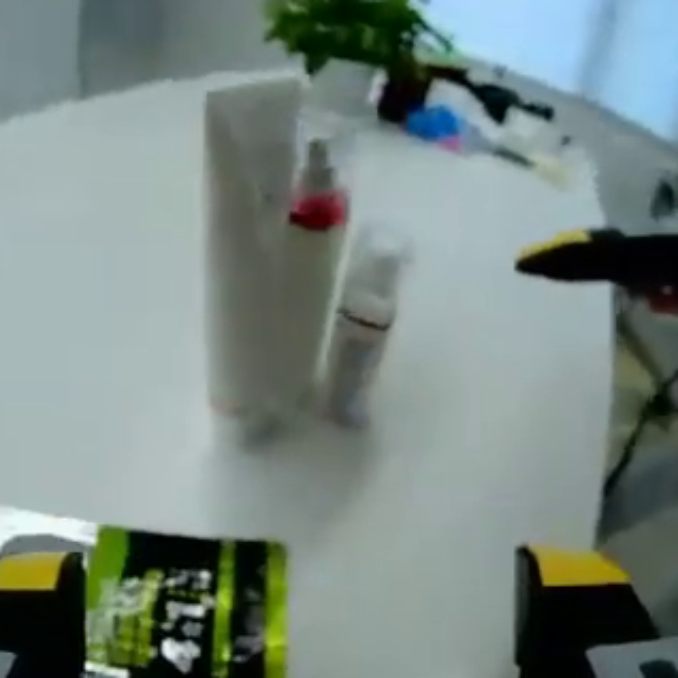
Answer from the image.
With the potted plant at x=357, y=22 as reference, camera depth of the white bottle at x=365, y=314: closer.
The way the potted plant must go, vertically in the frame, to land at the white bottle is down.
